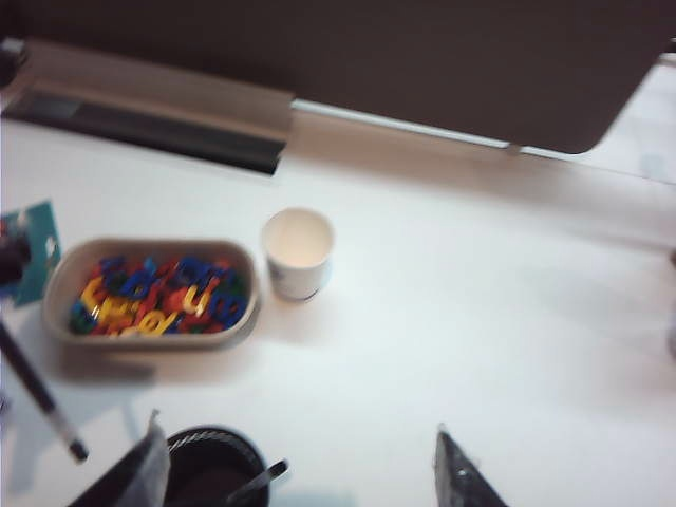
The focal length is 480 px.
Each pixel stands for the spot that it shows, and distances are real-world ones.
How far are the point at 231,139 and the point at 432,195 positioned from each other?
11.07 inches

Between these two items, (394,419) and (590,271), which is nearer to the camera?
(394,419)

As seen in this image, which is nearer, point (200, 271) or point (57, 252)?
point (200, 271)

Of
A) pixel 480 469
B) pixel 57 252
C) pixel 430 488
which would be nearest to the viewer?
pixel 480 469

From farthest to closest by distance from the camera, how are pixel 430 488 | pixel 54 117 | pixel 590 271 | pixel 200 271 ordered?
pixel 54 117
pixel 590 271
pixel 200 271
pixel 430 488

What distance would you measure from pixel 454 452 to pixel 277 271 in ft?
1.226

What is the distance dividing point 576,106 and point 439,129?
17.2cm

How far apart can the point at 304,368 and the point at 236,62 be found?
16.49 inches

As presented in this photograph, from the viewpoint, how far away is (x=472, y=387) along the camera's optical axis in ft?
1.577

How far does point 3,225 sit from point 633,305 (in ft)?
2.342

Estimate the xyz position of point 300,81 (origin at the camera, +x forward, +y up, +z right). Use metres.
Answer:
(0.653, 0.231, -0.059)

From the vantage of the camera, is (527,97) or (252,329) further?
(527,97)

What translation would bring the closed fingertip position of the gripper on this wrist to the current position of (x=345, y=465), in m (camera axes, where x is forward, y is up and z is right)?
(0.330, -0.151, 0.010)

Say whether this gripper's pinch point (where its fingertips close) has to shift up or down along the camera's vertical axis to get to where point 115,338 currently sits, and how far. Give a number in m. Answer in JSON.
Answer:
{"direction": "down", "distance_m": 0.038}

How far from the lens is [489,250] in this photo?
588 millimetres

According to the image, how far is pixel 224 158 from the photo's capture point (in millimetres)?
632

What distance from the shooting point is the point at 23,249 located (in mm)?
517

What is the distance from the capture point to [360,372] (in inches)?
18.81

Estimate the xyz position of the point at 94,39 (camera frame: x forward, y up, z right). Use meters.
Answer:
(0.656, 0.289, -0.340)

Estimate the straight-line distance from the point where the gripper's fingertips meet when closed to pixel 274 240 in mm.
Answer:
376

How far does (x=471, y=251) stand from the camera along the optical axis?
1.916ft

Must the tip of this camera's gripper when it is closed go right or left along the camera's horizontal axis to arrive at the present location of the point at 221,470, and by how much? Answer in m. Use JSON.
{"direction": "left", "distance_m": 0.087}

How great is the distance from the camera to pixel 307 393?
0.460 metres

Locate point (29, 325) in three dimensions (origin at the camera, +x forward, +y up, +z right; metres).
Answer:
(0.470, -0.072, -0.307)

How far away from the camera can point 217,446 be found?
13.68 inches

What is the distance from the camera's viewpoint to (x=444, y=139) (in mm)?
702

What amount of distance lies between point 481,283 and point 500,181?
0.179m
